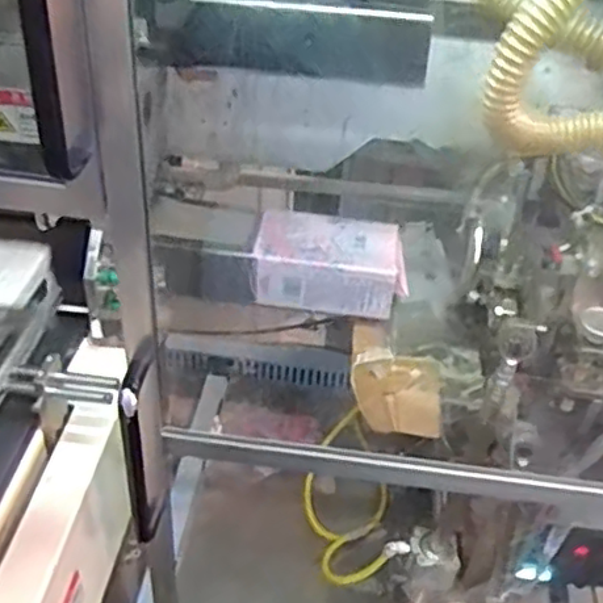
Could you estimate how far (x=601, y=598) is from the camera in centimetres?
126.5

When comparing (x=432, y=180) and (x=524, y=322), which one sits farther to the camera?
(x=432, y=180)

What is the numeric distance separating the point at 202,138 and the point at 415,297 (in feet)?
1.52

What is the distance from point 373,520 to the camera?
143.3 cm

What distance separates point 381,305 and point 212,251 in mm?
247

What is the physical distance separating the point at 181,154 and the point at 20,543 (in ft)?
2.36

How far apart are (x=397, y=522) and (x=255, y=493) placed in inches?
13.46

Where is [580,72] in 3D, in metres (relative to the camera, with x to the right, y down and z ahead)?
(0.432, -0.354, 1.169)

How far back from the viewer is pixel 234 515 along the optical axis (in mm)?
1623

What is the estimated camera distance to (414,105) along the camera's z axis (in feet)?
4.10

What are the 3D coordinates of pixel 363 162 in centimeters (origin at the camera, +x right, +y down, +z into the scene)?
(11.8, -26.7, 145.6)

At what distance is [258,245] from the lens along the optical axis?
1.04 meters

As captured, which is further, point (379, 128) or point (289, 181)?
point (289, 181)

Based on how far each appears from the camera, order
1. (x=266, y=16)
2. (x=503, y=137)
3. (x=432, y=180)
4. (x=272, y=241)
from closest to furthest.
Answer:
(x=503, y=137) < (x=266, y=16) < (x=272, y=241) < (x=432, y=180)

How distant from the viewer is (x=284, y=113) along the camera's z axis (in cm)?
128.6

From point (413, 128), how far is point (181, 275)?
0.50 m

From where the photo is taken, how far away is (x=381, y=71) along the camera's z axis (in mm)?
951

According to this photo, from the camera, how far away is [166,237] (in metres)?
1.04

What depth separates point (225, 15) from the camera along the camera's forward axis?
853 mm

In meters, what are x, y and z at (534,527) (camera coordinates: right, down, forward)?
(0.327, 0.318, 1.074)

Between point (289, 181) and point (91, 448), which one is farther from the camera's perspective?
point (289, 181)

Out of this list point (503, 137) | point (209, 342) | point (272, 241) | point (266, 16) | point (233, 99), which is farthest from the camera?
point (209, 342)

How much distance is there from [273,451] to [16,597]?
11.31 inches
